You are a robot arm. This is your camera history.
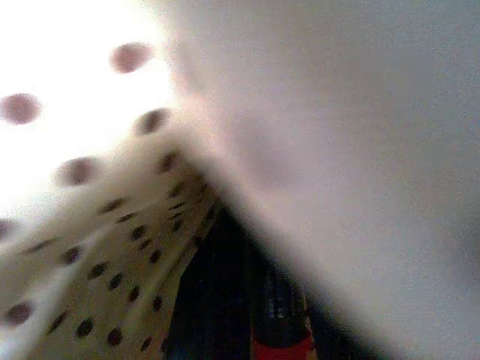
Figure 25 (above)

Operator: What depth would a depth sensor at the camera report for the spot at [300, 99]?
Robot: ~62 millimeters
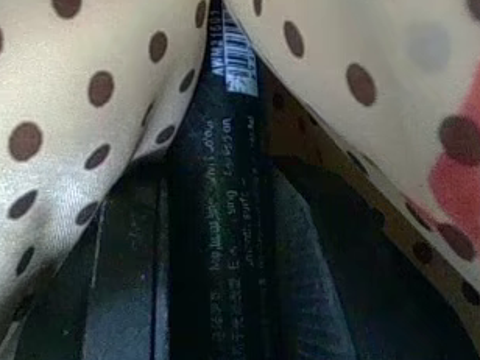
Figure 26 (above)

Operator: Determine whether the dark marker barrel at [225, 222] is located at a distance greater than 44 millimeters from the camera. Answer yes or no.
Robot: yes
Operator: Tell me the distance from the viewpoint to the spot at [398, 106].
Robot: ~63 millimeters
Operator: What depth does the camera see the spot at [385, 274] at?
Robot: ~70 millimeters
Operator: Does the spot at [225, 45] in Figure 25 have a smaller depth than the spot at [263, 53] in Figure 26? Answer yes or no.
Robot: yes
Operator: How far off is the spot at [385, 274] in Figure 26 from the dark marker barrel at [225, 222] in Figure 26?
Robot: ~24 millimeters
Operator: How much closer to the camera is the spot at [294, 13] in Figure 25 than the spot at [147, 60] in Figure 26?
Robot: 21 millimeters
